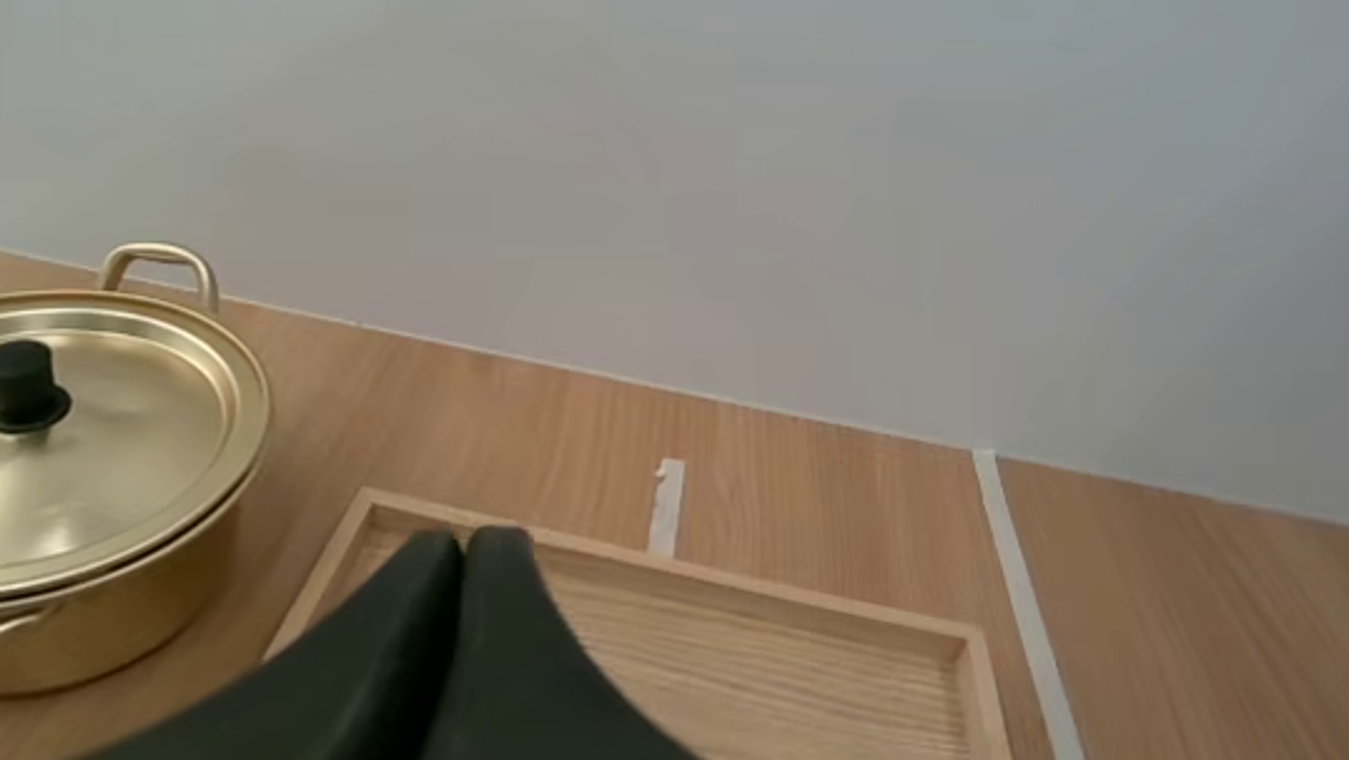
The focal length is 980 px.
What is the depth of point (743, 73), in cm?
44.1
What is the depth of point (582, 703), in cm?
7.5
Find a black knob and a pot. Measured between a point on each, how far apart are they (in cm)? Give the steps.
Black knob: pixel (18, 374), depth ≈ 32.7 cm
Pot: pixel (13, 472), depth ≈ 32.2 cm
Difference in the image plane ≈ 3.2 cm
Depth difference = 32.7 - 32.2 = 0.5 cm
Total distance = √(difference in the image plane² + depth difference²) = √(3.2² + 0.5²) = 3.2 cm
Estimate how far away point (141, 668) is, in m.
0.349
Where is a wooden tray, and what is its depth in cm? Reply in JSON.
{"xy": [856, 711], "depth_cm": 36.0}
